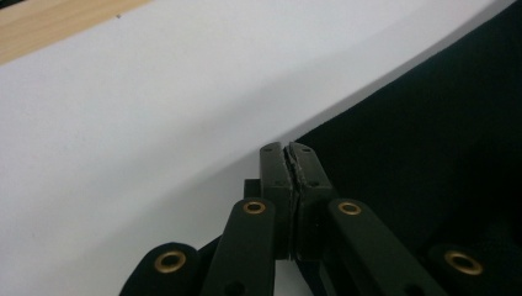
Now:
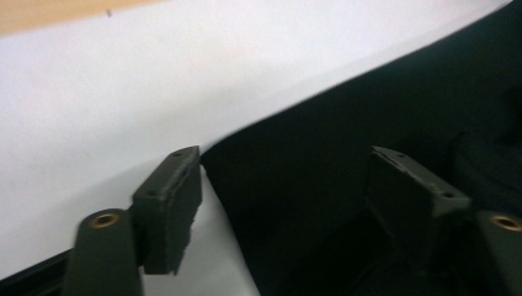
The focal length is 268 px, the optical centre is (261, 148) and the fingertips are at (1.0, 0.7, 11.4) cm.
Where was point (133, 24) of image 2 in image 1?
[139, 21]
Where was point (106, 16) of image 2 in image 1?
[116, 18]
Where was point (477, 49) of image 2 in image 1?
out of view
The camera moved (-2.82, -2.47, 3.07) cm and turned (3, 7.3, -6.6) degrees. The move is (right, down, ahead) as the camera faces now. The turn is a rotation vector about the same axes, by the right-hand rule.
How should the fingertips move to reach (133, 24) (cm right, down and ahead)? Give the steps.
Match in image 1: (139, 21)
Lens distortion: small
Without the rotation = (139, 21) rotated by (-3, -7.3, 6.6) degrees = (115, 15)
Shift in x = 115 − 133 = -18 px
Pixels from centre = 115 − 261 = -146 px
Depth = (focal length × move right − pixels from centre × move ahead) / shift = (268 × (-2.82) − (-146) × 3.07) / (-18) = (-755.76 − (-448.22)) / (-18) = -307.54 / (-18) = 17.1 cm
Right of the camera = (x − centre x) × depth / focal length = (133 − 261) × 17.1 / 268 = -8.2 cm
Down from the camera = (y − centre y) × depth / focal length = (24 − 148) × 17.1 / 268 = -7.9 cm
From the fingertips = (right, down, depth) − fingertips = (-8.2, -7.9, 17.1) − (1.0, 0.7, 11.4) = (-9.2, -8.6, 5.7) cm
Between the fingers? no
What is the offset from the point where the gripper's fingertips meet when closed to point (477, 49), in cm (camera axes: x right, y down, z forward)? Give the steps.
Match in image 1: out of view, so can't triangulate
Estimated depth ≈ 22.5 cm
Right of the camera ≈ 18.3 cm
Down from the camera ≈ -8.3 cm
From the fingertips = (right, down, depth) − fingertips = (18.3, -8.3, 22.5) − (1.0, 0.7, 11.4) = (17.3, -9.0, 11.1) cm
Between the fingers? no
